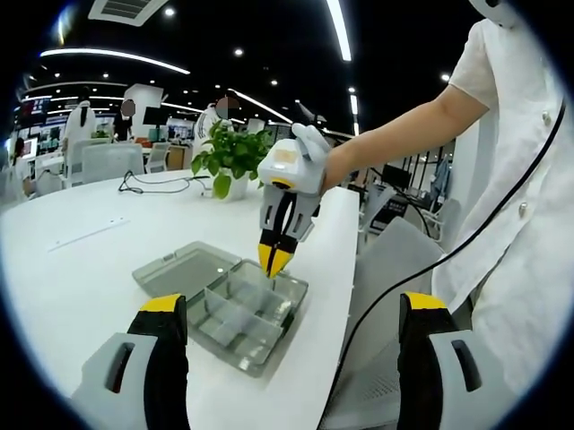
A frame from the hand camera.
**If you stretched a string from point <401, 249> straight to the box at <202, 336>, how long would it be, in inches?**
13.9 inches

**which one is more distant point <347, 321> or point <308, 289>**
point <308, 289>

**Which of point <341, 92> or the box at <202, 336> is the shorter distance from the camera?**
the box at <202, 336>

**Report the point-to-point distance between point <178, 166> and point <341, 92>. Measure in inches.**
169.8 inches

**Guess how far point <421, 138> is from the lens. Measure in inches.**
8.9 inches

**Say the depth of point <178, 166>. Measure in inches.**
157.5 inches

**Tell me which of point <316, 329> and point <401, 249> sits nearer to the lens.**
point <316, 329>

**How long would a straight line from point <347, 321> to point <421, 138> be, in inches?**
12.8 inches

